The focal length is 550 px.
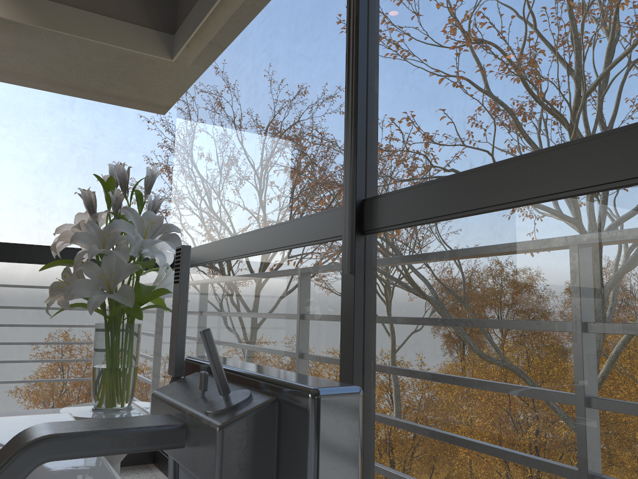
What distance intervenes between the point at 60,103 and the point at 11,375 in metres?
2.52

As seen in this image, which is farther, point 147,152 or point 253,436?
point 147,152

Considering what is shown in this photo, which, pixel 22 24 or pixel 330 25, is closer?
pixel 330 25

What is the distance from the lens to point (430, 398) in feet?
154

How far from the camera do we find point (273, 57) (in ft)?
13.0

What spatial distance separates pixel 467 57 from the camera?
9.34 ft

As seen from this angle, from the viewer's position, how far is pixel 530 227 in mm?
2534

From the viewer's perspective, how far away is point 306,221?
168cm

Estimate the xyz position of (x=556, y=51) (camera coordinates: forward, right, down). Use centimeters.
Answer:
(1121, 482, -370)

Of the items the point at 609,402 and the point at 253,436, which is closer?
the point at 253,436

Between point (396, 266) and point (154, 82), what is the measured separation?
6456mm

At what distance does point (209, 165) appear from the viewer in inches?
178

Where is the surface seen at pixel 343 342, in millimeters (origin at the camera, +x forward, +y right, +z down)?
(1411, 63, 276)

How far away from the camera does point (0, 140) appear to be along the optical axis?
4.92 metres

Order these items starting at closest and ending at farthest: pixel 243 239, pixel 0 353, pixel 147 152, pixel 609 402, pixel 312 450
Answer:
pixel 312 450, pixel 243 239, pixel 609 402, pixel 0 353, pixel 147 152

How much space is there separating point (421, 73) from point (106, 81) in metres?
6.94

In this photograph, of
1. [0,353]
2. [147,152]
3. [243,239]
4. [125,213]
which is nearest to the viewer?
[125,213]

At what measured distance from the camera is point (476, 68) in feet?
9.20

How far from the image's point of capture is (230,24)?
672 centimetres

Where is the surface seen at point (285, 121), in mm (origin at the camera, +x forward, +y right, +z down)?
(3757, -231, -761)

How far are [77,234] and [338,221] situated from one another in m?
0.77

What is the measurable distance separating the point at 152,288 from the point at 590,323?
120 inches

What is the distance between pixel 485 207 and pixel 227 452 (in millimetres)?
724
